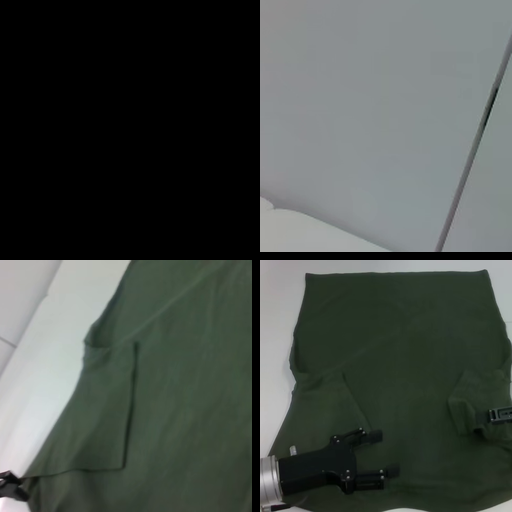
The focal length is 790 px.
Question: How far is the pale wall at (x=317, y=11) from where the picture was taken in centimeters?
Answer: 91.0 cm

Question: How far is point (x=383, y=76) from where the picture was taken in centimeters?
Answer: 87.9 cm

Question: How far is point (x=307, y=56) from where the picture was taken in centimeters?
Answer: 91.4 cm

Question: How far is point (x=357, y=52) from where the picture was taken in centimeters?
Answer: 89.1 cm

